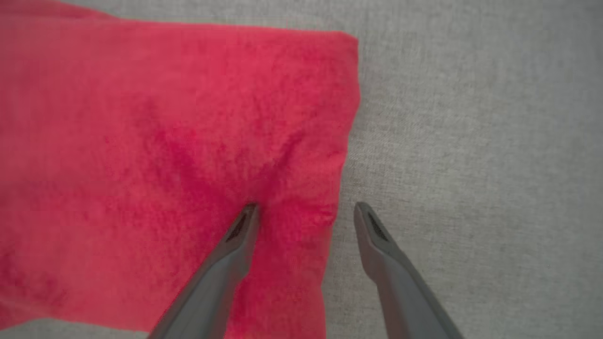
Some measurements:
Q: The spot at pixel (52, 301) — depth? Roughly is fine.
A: 10 cm
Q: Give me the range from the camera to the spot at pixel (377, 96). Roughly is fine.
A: 11 cm
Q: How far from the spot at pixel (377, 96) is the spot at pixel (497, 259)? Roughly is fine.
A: 10 cm
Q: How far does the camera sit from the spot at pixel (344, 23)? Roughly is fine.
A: 11 cm
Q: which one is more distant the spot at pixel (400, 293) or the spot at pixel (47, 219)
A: the spot at pixel (47, 219)
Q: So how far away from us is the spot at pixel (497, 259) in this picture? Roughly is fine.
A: 11 cm
